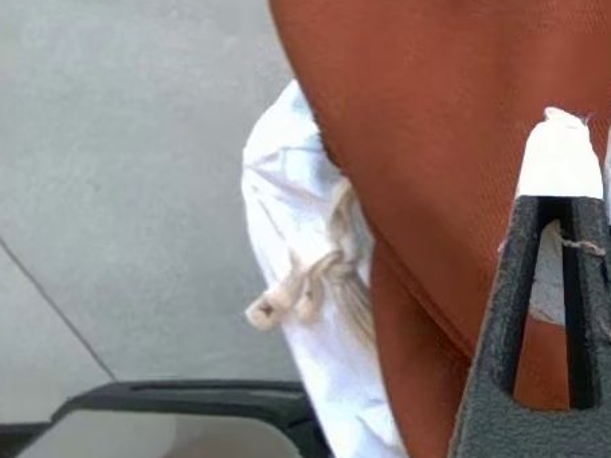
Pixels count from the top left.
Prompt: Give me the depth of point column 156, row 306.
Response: 32.6 in

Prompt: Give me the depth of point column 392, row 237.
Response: 9.2 in

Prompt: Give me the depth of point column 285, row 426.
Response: 18.4 in

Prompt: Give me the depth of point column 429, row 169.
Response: 8.5 in

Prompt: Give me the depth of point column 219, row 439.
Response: 19.0 in

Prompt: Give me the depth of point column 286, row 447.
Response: 18.2 in

